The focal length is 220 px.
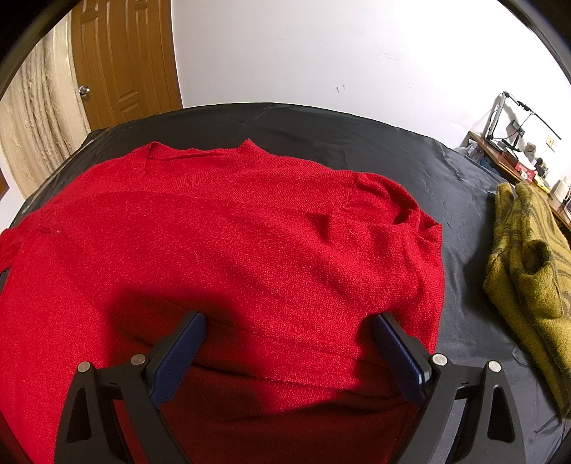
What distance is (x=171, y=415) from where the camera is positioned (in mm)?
76

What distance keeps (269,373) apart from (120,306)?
3.74 inches

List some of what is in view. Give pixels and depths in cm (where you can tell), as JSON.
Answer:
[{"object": "brown door", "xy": [124, 61]}, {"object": "red sweater", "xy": [232, 231], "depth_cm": 12.4}, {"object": "yellow-green sweater", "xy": [525, 257]}]

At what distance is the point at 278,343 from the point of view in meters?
0.095

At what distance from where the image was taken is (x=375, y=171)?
21.3 cm

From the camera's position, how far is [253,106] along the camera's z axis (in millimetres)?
337

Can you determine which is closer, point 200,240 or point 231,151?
point 200,240

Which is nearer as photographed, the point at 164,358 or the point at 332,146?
the point at 164,358

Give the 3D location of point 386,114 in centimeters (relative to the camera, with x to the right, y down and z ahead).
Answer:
(63.3, -87.3, 111.8)

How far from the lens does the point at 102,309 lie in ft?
0.327

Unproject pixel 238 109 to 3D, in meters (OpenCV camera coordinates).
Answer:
(-0.086, -0.252, 0.330)

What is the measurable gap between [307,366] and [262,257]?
2.27 inches

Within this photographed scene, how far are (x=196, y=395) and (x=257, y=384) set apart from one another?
3.2 cm

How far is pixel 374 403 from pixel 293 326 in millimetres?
57

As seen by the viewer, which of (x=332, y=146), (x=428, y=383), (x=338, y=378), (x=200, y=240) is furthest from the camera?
(x=332, y=146)

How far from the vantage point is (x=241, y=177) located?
0.566 ft

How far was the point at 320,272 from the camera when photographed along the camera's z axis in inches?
4.24

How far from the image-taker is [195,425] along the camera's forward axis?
7.4 cm
